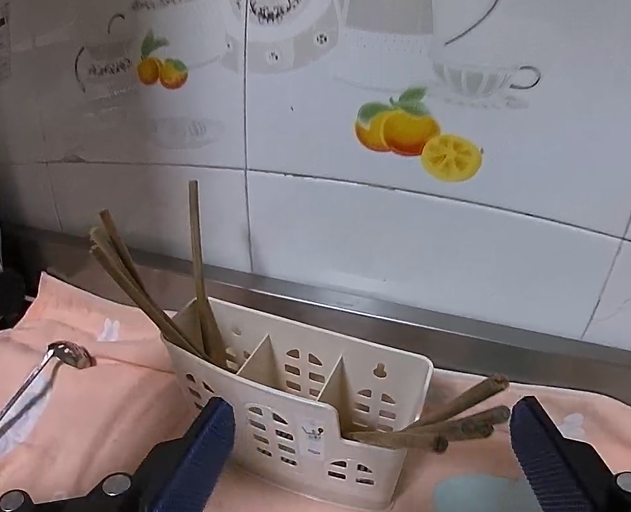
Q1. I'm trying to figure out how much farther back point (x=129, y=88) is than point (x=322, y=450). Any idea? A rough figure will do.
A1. 10 centimeters.

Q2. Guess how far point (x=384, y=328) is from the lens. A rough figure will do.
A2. 35 centimeters.

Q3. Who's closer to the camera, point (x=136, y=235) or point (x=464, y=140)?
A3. Point (x=464, y=140).

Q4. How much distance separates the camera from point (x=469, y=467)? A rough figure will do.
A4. 32 centimeters.

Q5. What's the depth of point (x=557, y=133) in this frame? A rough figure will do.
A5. 25 centimeters.

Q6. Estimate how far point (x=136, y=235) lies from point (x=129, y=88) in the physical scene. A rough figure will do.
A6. 17 centimeters.

